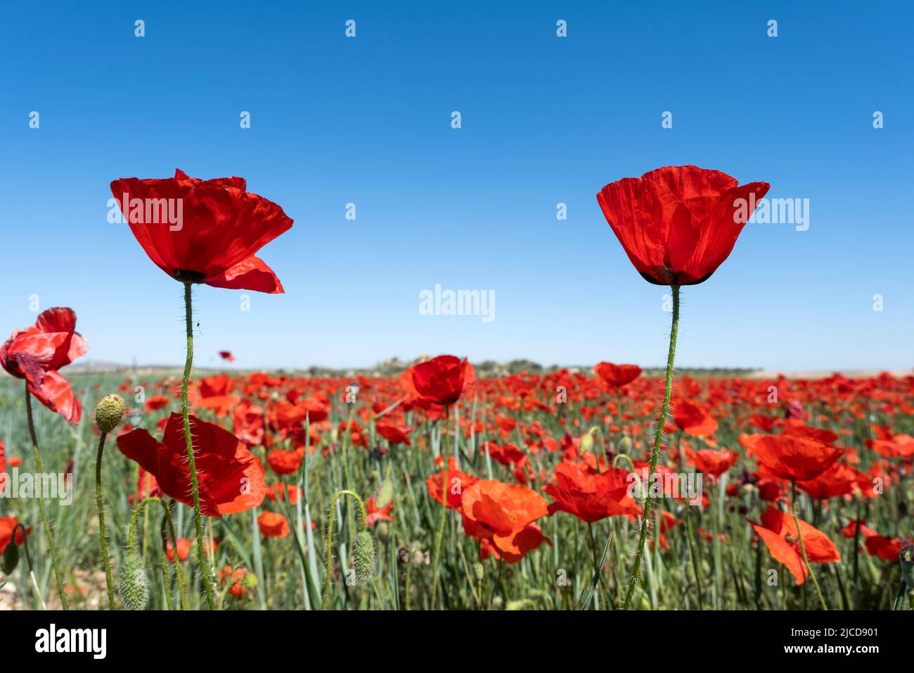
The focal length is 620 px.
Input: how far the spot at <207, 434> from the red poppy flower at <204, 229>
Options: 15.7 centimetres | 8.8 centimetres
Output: 8.8 centimetres
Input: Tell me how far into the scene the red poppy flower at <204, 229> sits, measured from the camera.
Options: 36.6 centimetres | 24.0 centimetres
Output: 24.0 centimetres
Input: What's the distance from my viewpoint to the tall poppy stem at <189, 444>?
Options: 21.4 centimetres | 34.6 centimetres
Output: 21.4 centimetres
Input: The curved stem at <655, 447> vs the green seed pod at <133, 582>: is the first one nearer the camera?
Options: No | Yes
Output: Yes
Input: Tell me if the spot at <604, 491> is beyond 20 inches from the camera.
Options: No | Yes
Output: No
